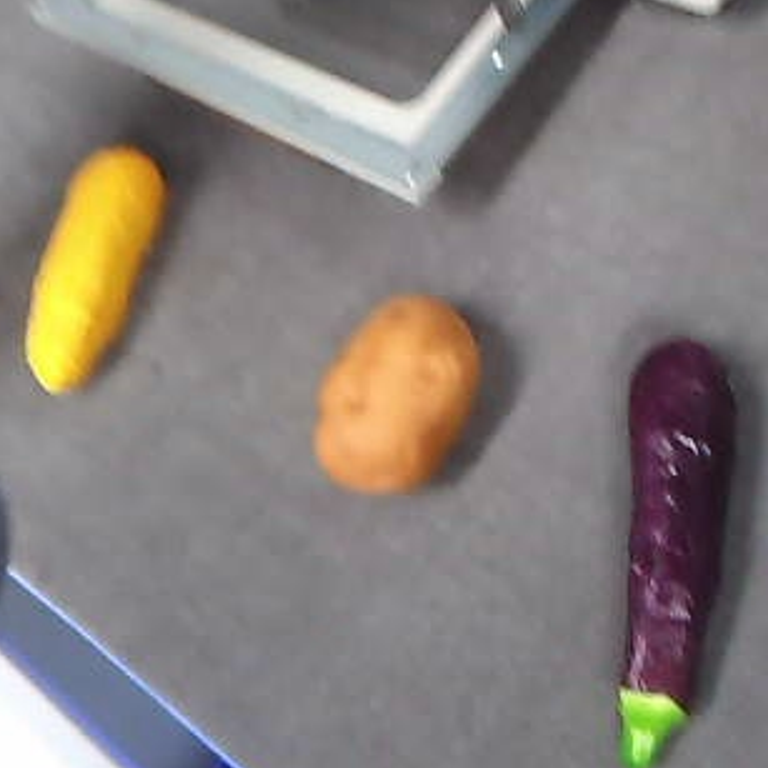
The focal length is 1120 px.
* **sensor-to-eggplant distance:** 17.2 inches
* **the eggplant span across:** 1.4 inches
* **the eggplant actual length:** 6.2 inches
